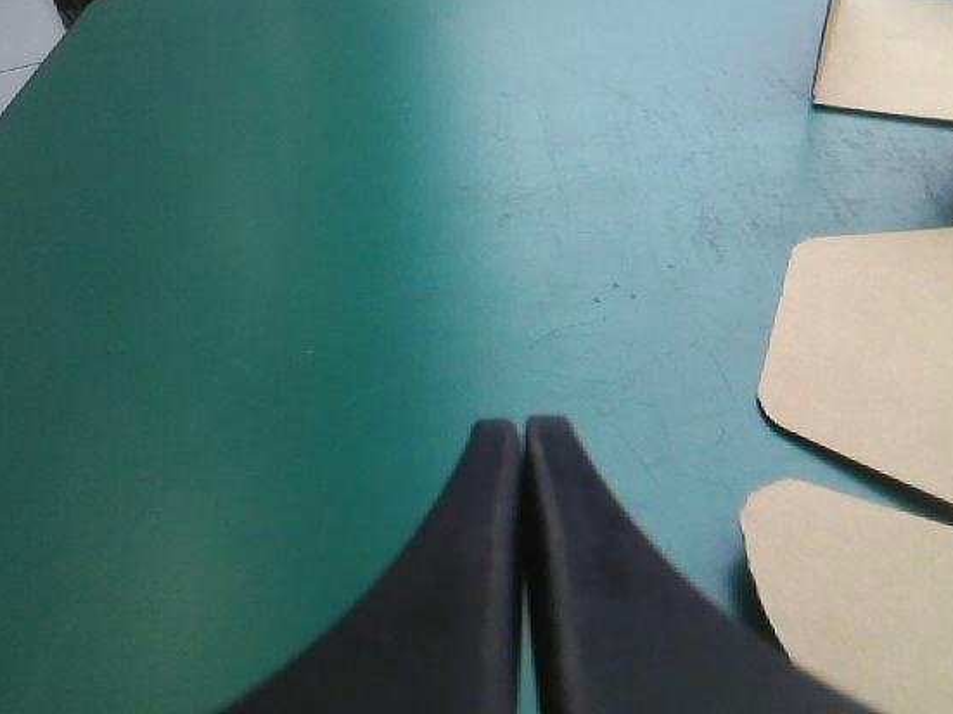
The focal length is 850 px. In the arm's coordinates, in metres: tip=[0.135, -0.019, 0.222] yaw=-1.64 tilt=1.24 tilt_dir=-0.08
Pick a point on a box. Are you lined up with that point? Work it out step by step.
Box: pixel (938, 351)
Going straight down, the gripper lands: below the image
Error right in the image ≈ 0.176 m
Error up in the image ≈ 0.173 m
Image right, in the arm's axes = (cos(yaw), sin(yaw)) = (cos(-1.64), sin(-1.64)) = (-0.069, -0.998)
Image up, in the arm's axes = (-sin(yaw), cos(yaw)) = (0.998, -0.069)
Move = error right * image right + error up * image up = 0.176 * (-0.069, -0.998) + 0.173 * (0.998, -0.069) = (0.161, -0.188) m
New position = tip + move = (0.135, -0.019) + (0.161, -0.188) = (0.296, -0.207) m
Length of the move = sqrt(0.161^2 + (-0.188)^2) = 0.248 m
Lined up (within 0.02 m)? 0.248 >= 0.02, so no
